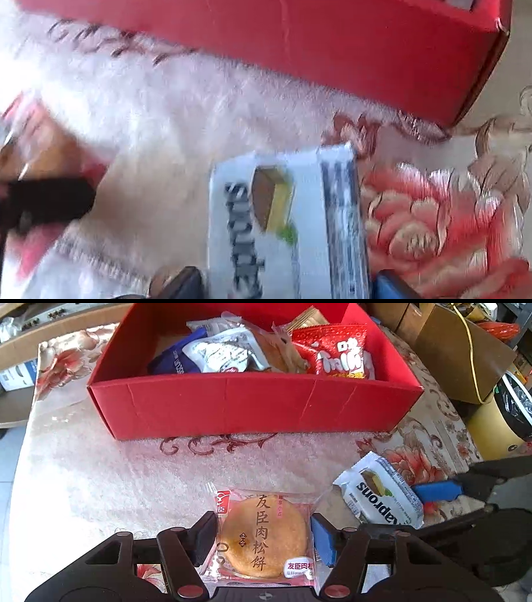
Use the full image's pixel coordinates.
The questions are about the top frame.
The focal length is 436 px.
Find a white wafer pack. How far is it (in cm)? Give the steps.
Position in the image: (289, 256)
Edges: (205, 269), (366, 254)
Size in pixels = sqrt((366 - 205)^2 + (269 - 254)^2) = 162 px
True size ≈ 5.2 cm
Distance from the camera = focal length * true size / size in pixels = 436 * 5.2 / 162 = 14.0 cm
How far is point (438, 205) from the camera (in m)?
0.174
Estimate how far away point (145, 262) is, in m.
0.173
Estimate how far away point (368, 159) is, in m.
0.184
